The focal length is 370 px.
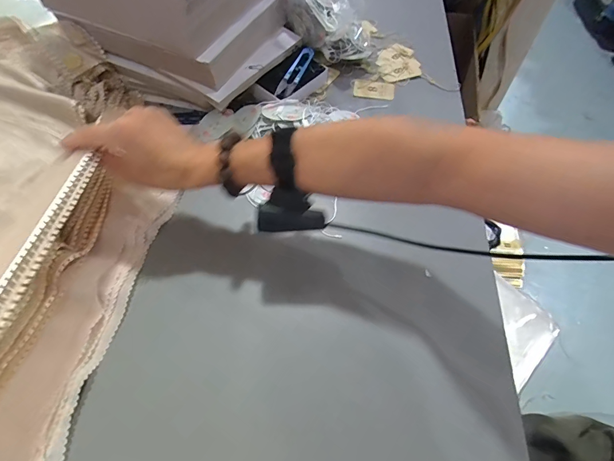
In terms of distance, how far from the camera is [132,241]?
44.1 cm

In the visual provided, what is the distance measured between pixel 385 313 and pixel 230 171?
223 mm

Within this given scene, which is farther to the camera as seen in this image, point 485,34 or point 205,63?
point 485,34

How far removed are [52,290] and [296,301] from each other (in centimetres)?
25.6

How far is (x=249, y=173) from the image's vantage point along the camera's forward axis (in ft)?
1.19

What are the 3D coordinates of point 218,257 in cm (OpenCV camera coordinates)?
(-10.3, 3.2, 43.2)

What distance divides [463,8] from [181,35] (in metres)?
0.92

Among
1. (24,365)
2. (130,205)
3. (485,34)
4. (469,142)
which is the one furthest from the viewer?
(485,34)

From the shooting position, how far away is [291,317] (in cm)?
41.4

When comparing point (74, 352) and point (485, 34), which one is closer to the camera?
point (74, 352)

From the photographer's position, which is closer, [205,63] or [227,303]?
[227,303]

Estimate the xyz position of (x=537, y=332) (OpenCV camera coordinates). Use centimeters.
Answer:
(65.4, 29.0, 105.4)

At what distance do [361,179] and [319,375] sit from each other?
0.708 ft

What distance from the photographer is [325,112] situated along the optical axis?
551 mm

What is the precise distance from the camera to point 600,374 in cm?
101.9

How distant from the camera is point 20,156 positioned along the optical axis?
457 millimetres

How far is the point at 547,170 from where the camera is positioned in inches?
9.70

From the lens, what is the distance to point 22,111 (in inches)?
19.78

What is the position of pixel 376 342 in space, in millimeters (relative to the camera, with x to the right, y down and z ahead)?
(74, 119, 397)

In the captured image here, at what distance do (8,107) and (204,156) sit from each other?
350 millimetres

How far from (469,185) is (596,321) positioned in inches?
41.30

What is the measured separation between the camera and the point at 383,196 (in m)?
0.35

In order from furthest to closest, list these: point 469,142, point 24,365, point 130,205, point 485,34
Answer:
point 485,34 > point 130,205 > point 24,365 > point 469,142
